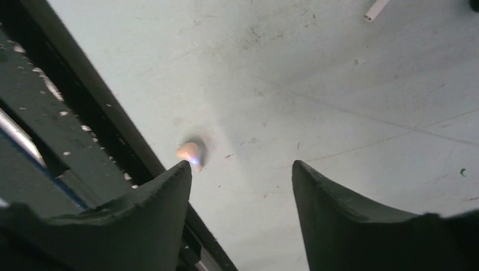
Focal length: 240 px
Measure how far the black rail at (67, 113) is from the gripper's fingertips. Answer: 13.5 centimeters
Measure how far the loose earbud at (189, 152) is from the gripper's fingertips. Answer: 6.1 centimeters
